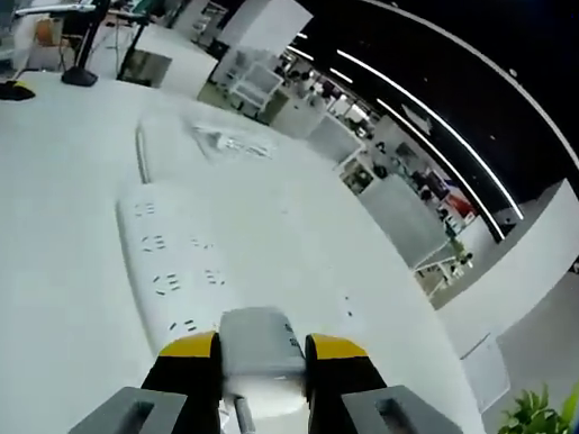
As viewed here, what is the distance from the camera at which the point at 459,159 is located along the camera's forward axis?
3460mm

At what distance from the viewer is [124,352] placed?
0.448ft

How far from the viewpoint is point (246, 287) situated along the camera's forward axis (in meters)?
0.280

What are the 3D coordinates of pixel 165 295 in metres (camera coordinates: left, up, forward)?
(0.103, -0.065, 0.174)

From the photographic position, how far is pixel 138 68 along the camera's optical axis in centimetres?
177.9

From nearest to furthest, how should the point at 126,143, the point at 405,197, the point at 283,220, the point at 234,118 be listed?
the point at 126,143, the point at 283,220, the point at 234,118, the point at 405,197

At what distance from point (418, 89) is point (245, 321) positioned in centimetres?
484.1

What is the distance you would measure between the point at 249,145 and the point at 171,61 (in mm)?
1740

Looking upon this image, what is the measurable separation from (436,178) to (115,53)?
4929 mm

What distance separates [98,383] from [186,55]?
87.15 inches

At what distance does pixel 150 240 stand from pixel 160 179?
144mm

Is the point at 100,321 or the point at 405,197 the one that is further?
the point at 405,197

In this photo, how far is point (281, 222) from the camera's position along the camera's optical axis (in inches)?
17.50

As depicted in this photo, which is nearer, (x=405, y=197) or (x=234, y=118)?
(x=234, y=118)

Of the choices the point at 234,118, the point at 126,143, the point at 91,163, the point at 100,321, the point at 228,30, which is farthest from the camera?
the point at 228,30

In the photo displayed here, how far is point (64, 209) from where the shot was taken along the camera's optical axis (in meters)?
0.172

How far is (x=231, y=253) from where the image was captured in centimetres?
30.4

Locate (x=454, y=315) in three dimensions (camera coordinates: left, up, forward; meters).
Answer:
(-1.757, -0.966, 1.884)

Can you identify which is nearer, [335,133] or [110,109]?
[110,109]

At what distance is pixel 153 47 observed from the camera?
131.3 cm

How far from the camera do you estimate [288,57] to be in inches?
182.32

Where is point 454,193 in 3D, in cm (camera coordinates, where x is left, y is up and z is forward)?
(-307.8, 47.5, 363.5)

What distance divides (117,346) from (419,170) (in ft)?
15.917
